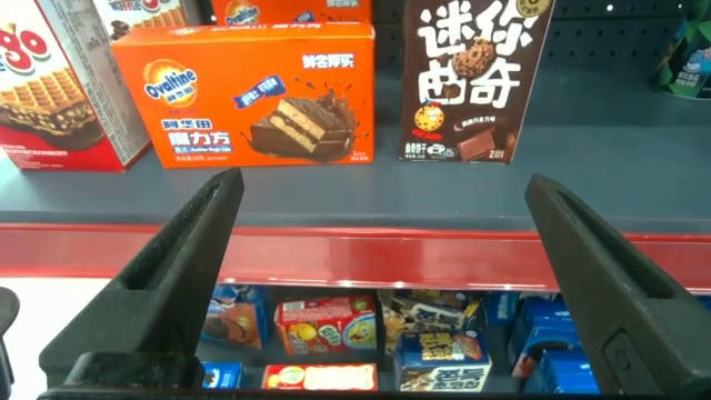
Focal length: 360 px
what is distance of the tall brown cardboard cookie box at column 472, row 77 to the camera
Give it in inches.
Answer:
It's about 10.9 inches away.
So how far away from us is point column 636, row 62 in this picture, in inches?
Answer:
Roughly 17.5 inches.
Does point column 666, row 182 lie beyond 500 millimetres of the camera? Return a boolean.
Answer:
false
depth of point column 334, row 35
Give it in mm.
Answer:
It's about 268 millimetres away.
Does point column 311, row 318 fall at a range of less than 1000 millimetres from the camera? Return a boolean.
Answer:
true
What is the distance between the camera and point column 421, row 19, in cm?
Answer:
It's about 25.7 centimetres away.
